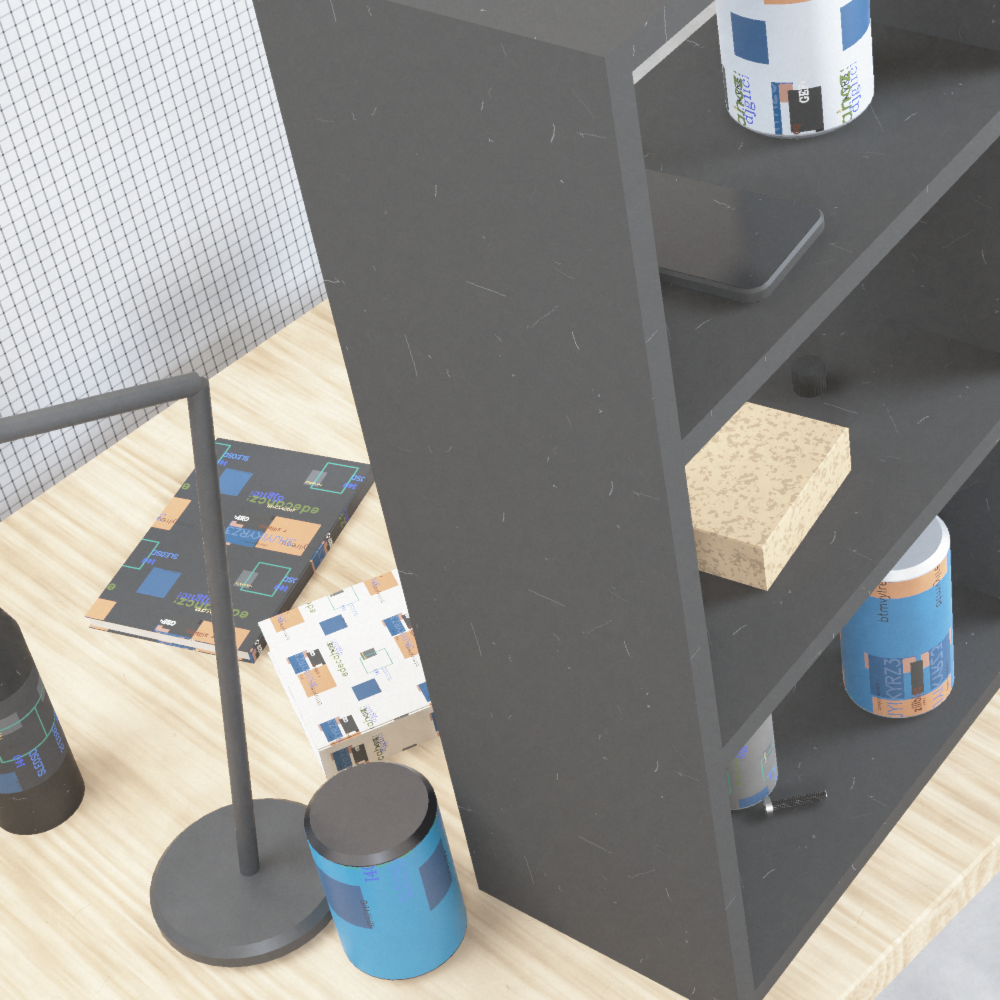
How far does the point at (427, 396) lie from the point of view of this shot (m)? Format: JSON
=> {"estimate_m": 1.04}
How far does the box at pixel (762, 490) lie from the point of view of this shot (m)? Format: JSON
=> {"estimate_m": 1.18}
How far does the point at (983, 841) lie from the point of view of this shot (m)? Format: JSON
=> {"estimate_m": 1.29}
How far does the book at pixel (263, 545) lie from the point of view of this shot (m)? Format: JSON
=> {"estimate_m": 1.56}
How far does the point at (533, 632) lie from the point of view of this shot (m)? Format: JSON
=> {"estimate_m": 1.11}
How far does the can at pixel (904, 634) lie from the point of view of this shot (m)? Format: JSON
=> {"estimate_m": 1.30}
